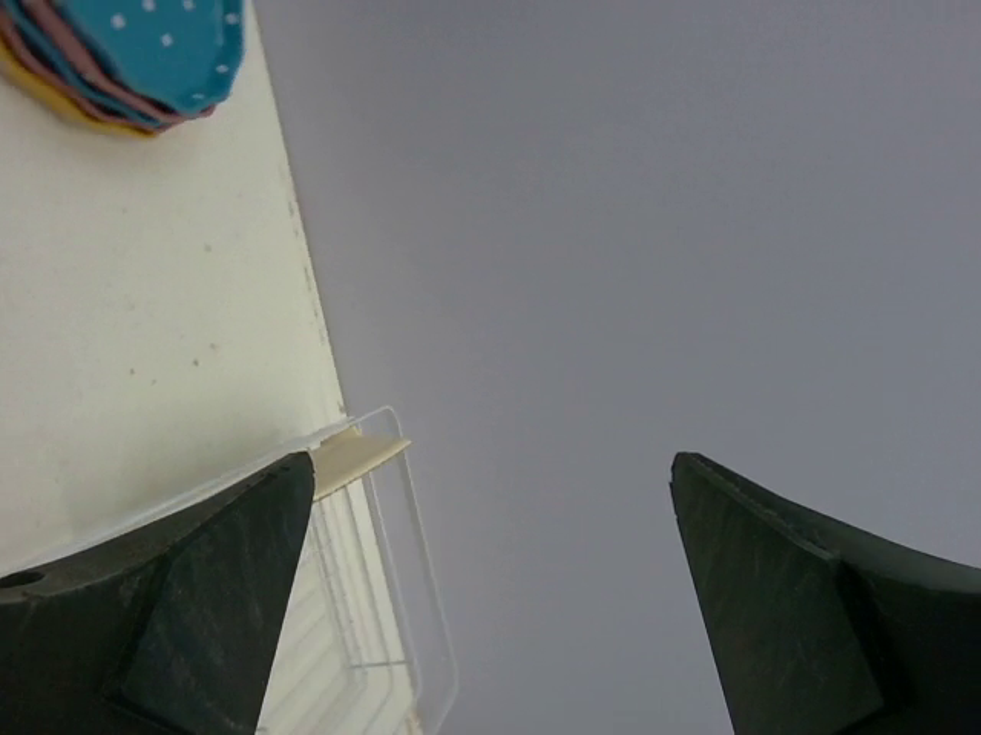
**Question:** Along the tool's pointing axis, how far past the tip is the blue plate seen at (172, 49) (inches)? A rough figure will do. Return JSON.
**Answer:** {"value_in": 15}

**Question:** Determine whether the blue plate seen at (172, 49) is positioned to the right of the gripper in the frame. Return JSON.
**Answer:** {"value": false}

